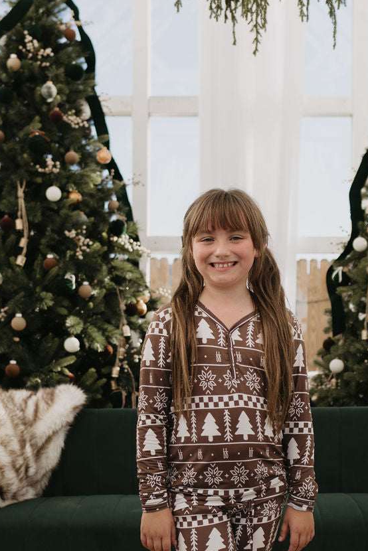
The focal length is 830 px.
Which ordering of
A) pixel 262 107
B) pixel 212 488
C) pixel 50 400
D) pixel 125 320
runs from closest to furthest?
pixel 212 488 < pixel 50 400 < pixel 125 320 < pixel 262 107

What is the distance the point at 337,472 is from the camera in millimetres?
3321

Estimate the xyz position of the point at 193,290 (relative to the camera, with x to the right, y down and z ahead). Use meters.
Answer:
(0.02, 0.03, 1.88)

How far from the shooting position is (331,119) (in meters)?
5.25

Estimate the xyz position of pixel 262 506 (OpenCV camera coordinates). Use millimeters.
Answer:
(168, 495, 1744)

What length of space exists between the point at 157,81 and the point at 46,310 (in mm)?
2025

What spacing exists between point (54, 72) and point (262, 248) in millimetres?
2522

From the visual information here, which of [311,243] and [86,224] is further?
[311,243]

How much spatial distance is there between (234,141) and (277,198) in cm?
41

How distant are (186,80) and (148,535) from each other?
3.99m

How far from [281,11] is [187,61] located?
701 millimetres

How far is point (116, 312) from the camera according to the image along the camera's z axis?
4.02 m

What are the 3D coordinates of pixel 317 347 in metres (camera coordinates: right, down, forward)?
(0.80, 0.43, 4.96)

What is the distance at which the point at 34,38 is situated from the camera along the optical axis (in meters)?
4.18

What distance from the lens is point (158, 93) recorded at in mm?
5320

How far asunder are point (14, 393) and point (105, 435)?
15.8 inches

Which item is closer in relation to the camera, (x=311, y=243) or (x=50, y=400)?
(x=50, y=400)

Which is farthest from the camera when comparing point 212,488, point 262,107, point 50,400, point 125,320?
point 262,107

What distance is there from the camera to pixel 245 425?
1.75m

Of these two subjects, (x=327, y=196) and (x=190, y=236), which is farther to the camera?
(x=327, y=196)

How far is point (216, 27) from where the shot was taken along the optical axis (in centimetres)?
493

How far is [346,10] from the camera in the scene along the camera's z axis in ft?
17.4

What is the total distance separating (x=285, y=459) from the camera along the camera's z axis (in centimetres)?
185
